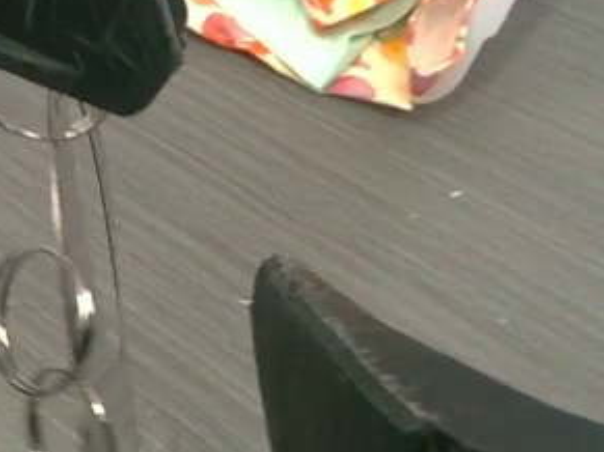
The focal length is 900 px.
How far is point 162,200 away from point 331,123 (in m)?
0.11

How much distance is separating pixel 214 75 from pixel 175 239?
12.1cm

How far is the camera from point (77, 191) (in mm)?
474

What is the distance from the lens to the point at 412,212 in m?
0.50

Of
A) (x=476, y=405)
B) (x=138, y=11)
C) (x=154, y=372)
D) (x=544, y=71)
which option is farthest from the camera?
(x=544, y=71)

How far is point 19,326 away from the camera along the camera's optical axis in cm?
43.5

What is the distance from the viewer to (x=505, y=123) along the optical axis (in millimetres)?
539

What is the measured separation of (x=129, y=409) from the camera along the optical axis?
1.349 feet

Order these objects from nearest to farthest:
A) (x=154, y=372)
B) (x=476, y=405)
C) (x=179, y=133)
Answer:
(x=476, y=405) < (x=154, y=372) < (x=179, y=133)

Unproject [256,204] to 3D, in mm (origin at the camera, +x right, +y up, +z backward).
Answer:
(-26, 12, -491)

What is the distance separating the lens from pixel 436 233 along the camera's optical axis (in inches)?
19.36

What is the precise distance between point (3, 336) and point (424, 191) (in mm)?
235

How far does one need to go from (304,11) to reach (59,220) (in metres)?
0.19

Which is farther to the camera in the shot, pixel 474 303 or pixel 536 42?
pixel 536 42

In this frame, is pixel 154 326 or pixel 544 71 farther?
pixel 544 71

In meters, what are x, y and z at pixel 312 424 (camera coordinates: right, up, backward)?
(0.001, -0.024, -0.116)

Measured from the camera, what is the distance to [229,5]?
0.54 meters

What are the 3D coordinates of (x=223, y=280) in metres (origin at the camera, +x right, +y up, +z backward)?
(-0.041, -0.028, -0.462)

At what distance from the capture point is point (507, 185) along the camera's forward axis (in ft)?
1.69

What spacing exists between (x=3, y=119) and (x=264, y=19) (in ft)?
0.55

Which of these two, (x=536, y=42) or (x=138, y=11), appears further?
(x=536, y=42)

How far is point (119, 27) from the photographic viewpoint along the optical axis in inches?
4.50
